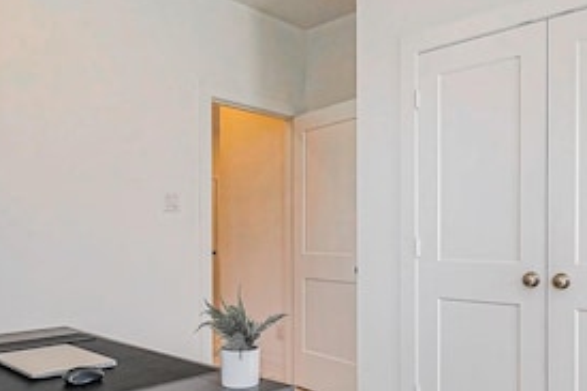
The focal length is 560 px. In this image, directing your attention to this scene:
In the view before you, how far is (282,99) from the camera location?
4160mm

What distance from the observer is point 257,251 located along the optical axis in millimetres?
4527

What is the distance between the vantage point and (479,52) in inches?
105

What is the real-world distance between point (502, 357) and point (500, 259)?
45 centimetres

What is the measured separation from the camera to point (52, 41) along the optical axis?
293 centimetres

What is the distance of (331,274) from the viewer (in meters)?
3.88

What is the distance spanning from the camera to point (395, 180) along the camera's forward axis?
2920mm

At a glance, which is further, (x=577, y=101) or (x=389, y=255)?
(x=389, y=255)

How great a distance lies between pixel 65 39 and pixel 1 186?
0.86 metres

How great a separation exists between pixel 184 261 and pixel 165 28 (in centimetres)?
143

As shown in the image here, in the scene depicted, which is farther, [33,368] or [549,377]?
[549,377]

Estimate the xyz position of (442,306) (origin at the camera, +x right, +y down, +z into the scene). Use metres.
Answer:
(0.74, 0.56, 2.72)

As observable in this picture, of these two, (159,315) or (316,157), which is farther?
(316,157)

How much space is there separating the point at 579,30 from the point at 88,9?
2437mm

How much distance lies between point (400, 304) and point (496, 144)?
92 centimetres

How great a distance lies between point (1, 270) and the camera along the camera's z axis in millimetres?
2645

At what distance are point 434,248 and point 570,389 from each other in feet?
2.80

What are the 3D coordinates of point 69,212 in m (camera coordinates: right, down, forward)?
(-1.19, 0.10, 2.93)

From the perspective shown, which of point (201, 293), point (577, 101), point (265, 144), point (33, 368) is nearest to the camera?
point (33, 368)

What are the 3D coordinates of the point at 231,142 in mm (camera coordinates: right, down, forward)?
(-538, -446, 4861)

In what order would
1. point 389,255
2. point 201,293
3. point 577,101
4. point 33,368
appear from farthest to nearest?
point 201,293, point 389,255, point 577,101, point 33,368

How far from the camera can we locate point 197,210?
11.6 feet

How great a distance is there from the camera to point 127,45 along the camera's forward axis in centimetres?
326
